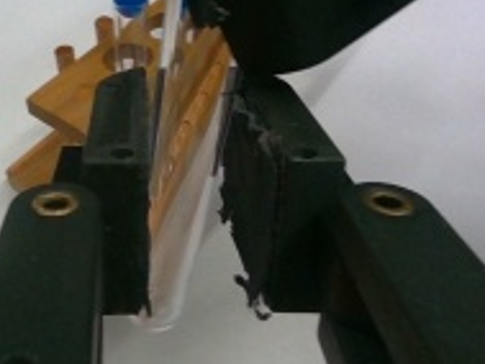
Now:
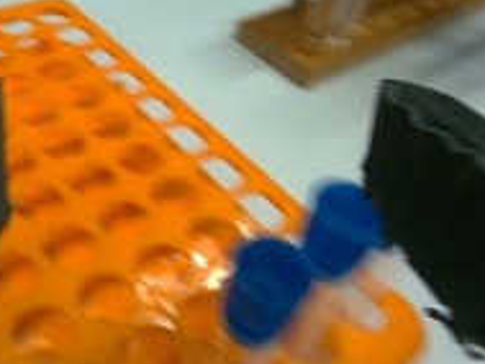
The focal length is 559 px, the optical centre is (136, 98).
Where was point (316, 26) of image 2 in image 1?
hidden
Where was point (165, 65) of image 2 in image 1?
out of view
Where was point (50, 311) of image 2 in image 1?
out of view
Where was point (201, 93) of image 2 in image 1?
out of view
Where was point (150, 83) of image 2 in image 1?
out of view
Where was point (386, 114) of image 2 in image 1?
on the gripper
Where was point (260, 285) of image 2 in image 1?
on the gripper
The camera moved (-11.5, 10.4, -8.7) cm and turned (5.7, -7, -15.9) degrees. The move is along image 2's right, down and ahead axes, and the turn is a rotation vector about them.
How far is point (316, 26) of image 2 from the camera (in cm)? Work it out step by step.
Same point in image 1: hidden, so can't triangulate
Depth ≈ 34.7 cm
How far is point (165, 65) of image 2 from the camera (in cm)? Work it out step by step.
Same point in image 1: out of view, so can't triangulate
Depth ≈ 35.9 cm
